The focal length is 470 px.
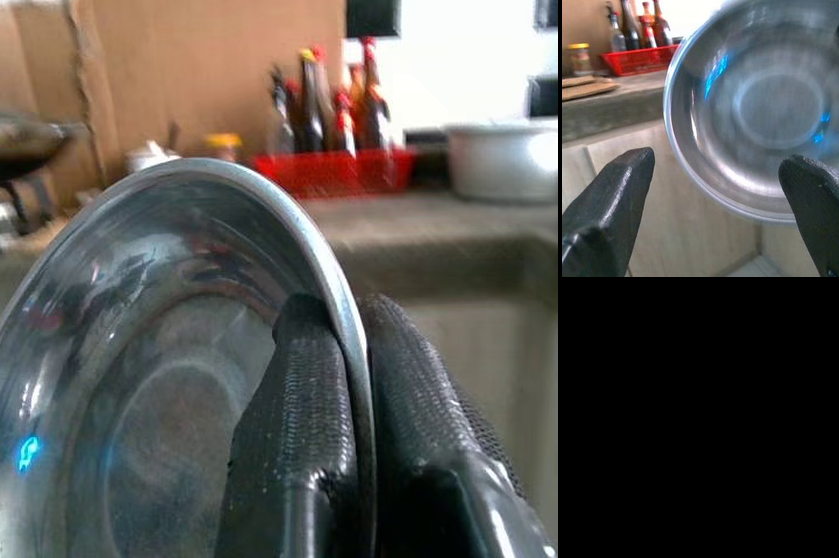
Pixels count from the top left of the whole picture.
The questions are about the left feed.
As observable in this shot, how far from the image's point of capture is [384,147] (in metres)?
0.882

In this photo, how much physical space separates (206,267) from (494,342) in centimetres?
53.7

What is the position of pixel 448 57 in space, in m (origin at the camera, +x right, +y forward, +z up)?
(0.376, 1.025, 0.491)

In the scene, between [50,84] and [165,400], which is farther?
[50,84]

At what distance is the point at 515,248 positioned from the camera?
0.554 metres

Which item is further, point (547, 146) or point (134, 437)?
point (547, 146)

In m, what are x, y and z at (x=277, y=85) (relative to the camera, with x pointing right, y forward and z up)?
(-0.002, 0.874, 0.359)

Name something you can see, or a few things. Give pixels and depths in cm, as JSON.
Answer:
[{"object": "bowl", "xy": [150, 385], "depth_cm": 16.9}]

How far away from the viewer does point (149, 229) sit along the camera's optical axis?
0.161 m

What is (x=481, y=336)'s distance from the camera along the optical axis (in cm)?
59.2

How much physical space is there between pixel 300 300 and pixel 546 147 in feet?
2.483

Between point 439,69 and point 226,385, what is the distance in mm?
1085

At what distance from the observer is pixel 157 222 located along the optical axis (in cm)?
15.7

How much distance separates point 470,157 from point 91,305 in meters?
0.734

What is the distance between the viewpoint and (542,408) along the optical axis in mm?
608

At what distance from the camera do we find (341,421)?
60 millimetres

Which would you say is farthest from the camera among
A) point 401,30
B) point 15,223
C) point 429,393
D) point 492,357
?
point 401,30

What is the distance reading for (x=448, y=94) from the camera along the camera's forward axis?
1049mm
